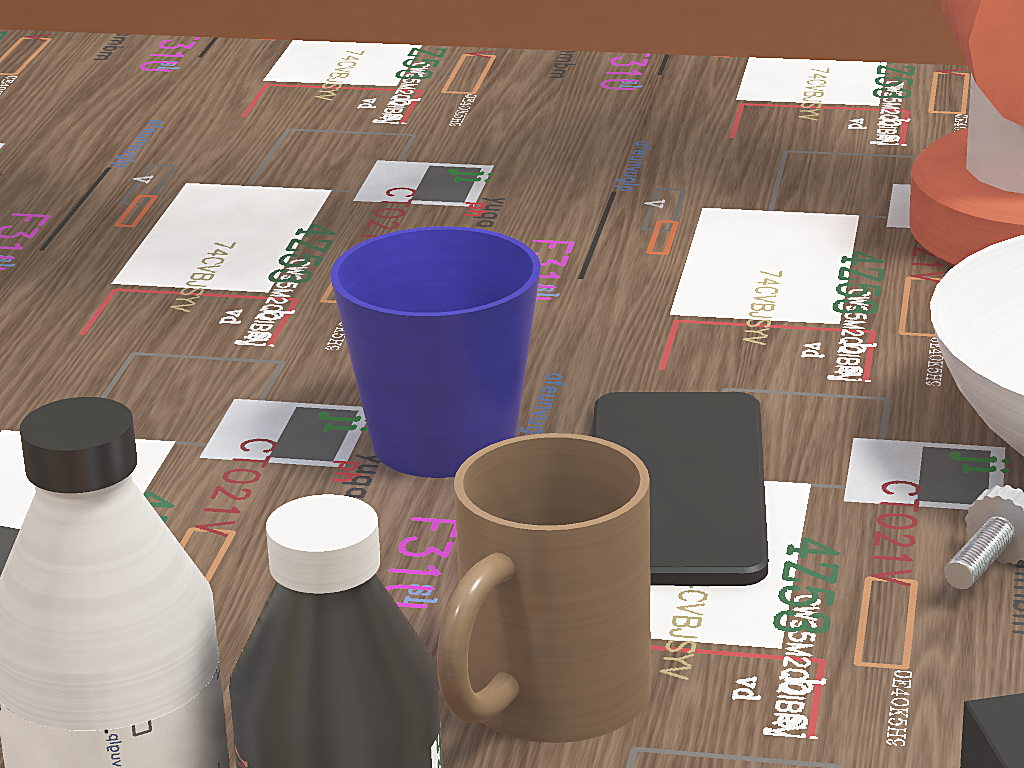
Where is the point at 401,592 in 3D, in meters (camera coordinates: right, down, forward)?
(-0.041, 0.078, 0.983)

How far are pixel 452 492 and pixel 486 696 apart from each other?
18.4 centimetres

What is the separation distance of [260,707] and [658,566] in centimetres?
29.4

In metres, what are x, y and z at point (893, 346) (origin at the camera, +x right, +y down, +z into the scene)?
(0.166, -0.016, 1.148)

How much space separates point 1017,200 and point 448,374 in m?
0.32

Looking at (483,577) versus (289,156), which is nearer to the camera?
(483,577)

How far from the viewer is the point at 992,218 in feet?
3.90

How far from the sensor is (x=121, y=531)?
70.4 centimetres

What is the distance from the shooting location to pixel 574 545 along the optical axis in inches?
33.82

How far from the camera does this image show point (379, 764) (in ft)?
2.34

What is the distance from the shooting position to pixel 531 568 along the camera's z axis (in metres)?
0.86

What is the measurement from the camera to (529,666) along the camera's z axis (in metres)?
0.88

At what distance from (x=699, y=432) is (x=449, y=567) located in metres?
0.13

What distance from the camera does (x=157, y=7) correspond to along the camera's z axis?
394.1 centimetres

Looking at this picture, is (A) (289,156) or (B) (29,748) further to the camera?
(A) (289,156)

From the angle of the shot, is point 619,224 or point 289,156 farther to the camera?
point 289,156

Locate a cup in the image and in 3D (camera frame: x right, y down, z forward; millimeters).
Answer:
[438, 359], at (-29, -10, 1023)

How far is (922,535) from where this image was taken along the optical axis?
39.65 inches
